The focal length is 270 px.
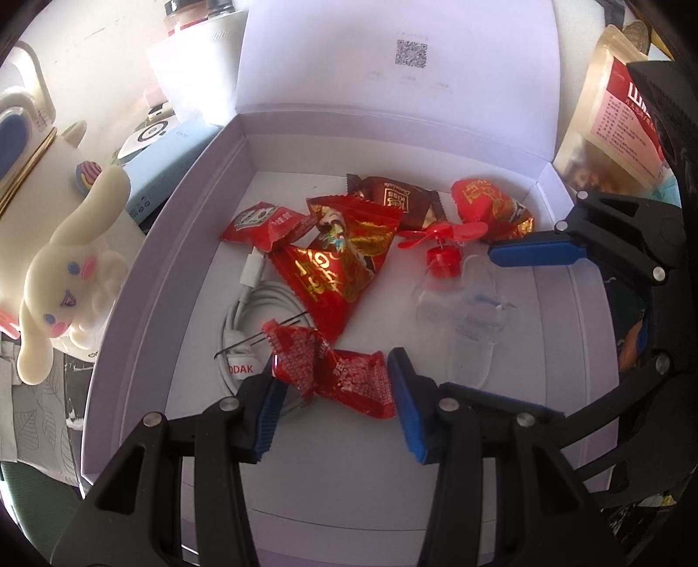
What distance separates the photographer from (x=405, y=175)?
0.176m

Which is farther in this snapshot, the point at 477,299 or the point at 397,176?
the point at 397,176

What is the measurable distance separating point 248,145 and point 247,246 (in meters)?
0.076

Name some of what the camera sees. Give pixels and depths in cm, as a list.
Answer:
- red candy wrapper (334, 371): 10.5 cm

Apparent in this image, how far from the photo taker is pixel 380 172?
0.583ft

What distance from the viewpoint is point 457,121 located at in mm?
134

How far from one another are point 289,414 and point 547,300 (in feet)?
0.542

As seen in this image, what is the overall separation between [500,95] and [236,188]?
0.617ft

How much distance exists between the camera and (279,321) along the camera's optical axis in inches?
5.25

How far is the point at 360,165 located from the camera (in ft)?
0.575

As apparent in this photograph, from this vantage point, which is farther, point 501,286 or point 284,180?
point 284,180

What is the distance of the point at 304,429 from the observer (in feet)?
0.364

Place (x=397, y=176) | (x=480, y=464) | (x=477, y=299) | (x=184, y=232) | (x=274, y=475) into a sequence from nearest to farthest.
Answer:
(x=480, y=464)
(x=274, y=475)
(x=184, y=232)
(x=477, y=299)
(x=397, y=176)

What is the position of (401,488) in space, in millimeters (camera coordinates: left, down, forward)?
(-29, 99, 97)

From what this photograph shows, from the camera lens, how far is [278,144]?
0.167 metres

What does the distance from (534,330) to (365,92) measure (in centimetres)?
17.9

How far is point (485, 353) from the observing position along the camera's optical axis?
128 mm

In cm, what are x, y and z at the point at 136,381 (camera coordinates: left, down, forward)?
(9.3, 4.6, 9.0)
